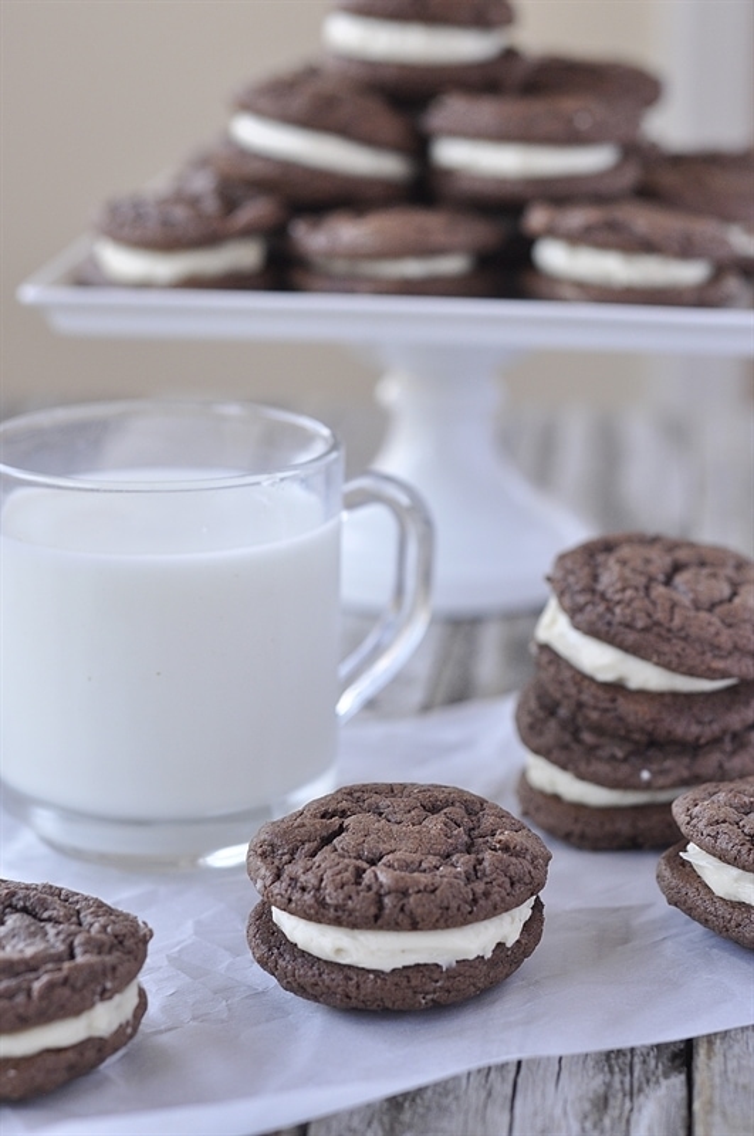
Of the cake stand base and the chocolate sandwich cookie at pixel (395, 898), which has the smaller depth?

the chocolate sandwich cookie

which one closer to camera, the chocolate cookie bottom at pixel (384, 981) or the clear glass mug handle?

the chocolate cookie bottom

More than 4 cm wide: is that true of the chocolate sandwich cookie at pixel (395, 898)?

yes

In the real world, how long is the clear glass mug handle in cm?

6.5 cm

